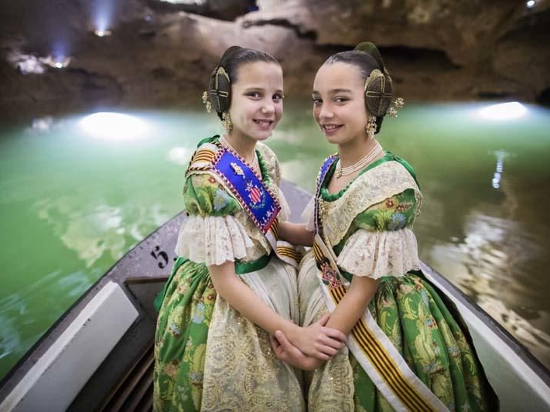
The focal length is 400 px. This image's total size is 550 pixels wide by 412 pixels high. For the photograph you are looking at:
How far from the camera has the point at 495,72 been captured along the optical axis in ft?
33.3

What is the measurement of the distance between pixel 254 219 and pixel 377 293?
1.52 ft

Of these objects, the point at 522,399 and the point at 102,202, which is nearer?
the point at 522,399

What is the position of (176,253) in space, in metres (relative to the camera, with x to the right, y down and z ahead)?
(-0.32, 0.15, 1.29)

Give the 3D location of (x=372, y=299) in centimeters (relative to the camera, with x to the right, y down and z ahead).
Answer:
(31, 30, 126)

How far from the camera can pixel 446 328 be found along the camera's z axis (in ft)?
4.03

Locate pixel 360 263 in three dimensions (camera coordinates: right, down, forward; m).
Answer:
(0.25, 0.16, 1.13)

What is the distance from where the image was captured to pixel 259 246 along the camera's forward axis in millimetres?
1359

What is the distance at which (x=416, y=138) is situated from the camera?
7.06 metres

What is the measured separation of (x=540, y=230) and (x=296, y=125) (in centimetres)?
533

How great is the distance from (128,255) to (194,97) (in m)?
9.23

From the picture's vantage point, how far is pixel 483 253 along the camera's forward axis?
3547mm

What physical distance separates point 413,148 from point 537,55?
19.5ft

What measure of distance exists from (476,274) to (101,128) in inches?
297

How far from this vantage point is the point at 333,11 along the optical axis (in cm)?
1045

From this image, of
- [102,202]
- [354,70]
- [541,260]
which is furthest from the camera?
[102,202]

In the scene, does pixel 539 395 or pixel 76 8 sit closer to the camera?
pixel 539 395

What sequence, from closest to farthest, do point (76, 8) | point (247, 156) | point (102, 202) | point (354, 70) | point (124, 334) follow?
1. point (354, 70)
2. point (247, 156)
3. point (124, 334)
4. point (102, 202)
5. point (76, 8)

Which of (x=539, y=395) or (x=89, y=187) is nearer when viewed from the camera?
(x=539, y=395)

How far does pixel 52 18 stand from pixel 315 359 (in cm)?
1150

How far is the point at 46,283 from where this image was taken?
3.25 m

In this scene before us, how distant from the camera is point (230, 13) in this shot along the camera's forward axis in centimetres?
1538

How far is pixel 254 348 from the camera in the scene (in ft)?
3.98
